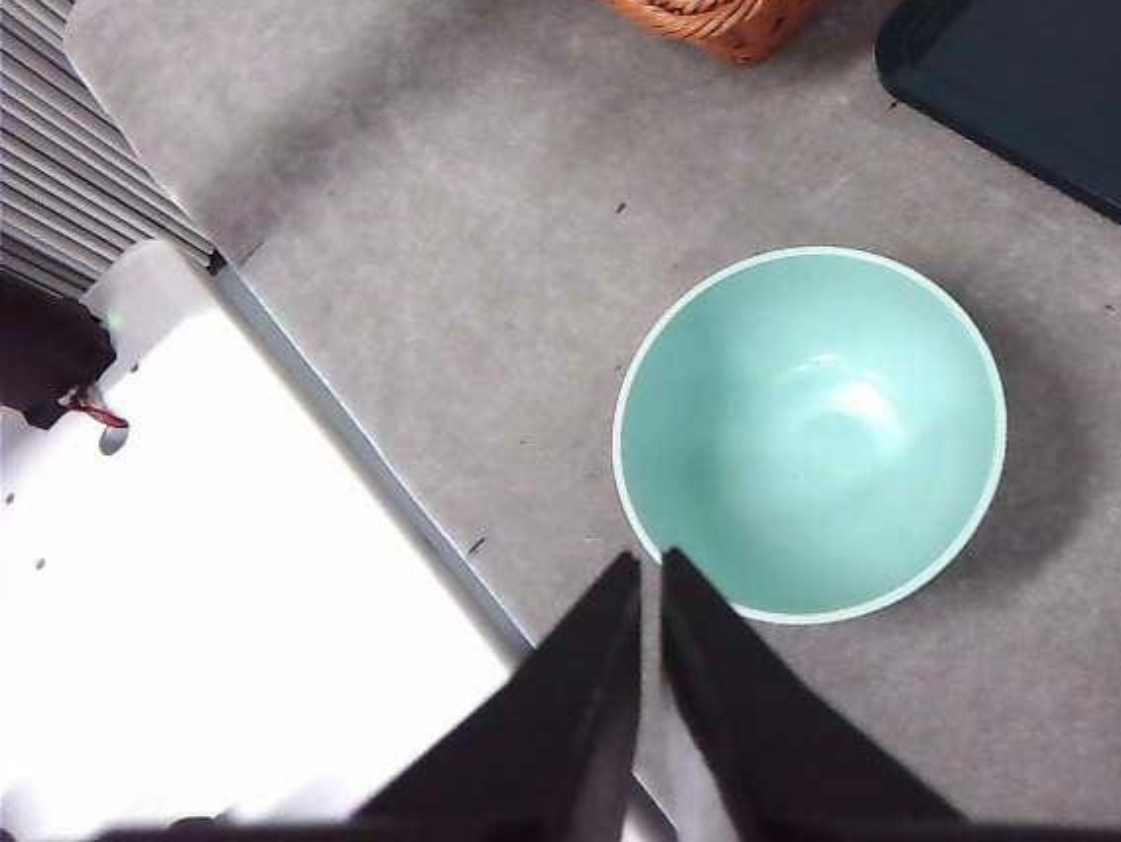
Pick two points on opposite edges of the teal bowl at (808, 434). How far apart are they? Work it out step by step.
Actual size ≈ 11.8 cm
Opposite edges: (650, 333), (974, 532)
Apparent size = sqrt((974 - 650)^2 + (532 - 333)^2) = 380 px
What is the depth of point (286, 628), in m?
0.371
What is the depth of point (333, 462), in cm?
39.5
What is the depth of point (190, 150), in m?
0.520
